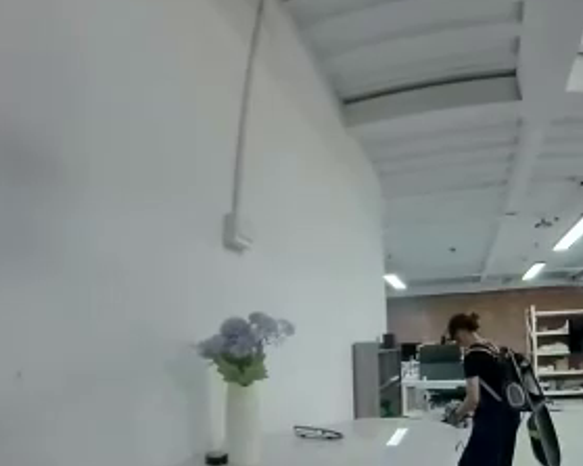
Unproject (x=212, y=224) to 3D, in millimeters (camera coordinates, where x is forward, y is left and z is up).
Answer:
(848, 206, 25)

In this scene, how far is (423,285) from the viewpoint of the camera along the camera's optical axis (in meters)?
4.311

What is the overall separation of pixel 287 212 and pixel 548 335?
4.430 meters

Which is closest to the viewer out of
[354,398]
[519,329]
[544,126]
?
[354,398]

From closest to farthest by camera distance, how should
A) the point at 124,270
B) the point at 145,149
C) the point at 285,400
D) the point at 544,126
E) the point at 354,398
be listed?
the point at 124,270 → the point at 145,149 → the point at 285,400 → the point at 354,398 → the point at 544,126

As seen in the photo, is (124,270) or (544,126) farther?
(544,126)

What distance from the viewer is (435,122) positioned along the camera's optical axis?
187.6 centimetres

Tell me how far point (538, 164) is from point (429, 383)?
9.385 feet

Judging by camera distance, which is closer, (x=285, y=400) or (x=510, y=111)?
(x=285, y=400)

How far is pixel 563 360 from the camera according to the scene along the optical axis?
10.426 ft

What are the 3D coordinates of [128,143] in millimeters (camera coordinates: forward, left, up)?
(663, 337, 196)

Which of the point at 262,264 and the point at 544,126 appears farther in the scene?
the point at 544,126

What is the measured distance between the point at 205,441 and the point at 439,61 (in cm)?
205.2

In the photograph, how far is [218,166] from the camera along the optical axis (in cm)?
91.1

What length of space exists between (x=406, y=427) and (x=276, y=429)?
1.381 ft

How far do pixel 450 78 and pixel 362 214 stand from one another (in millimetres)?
1018

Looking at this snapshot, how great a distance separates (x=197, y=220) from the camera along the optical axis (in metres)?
0.806

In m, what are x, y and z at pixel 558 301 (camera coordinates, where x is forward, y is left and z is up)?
(3.473, -3.824, -0.781)

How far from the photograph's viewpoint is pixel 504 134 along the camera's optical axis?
204.4 cm

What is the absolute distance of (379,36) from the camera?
5.136 ft

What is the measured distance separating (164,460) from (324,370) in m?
0.860

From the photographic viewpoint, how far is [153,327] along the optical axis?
2.049 ft

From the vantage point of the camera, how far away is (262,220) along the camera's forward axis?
3.486 feet
